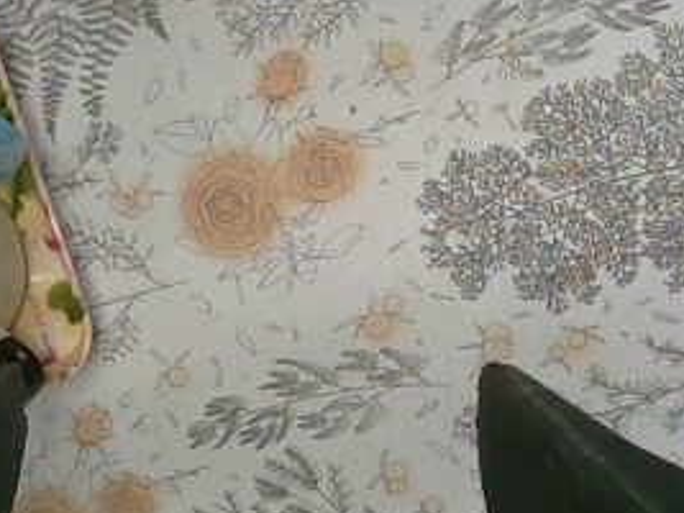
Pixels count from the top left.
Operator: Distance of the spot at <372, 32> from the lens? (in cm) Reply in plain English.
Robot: About 39.7cm from the camera.
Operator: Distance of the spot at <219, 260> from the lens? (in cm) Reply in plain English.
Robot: About 41.8cm from the camera.
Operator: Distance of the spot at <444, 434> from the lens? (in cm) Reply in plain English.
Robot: About 40.8cm from the camera.
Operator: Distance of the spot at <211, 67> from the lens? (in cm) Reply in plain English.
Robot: About 41.0cm from the camera.
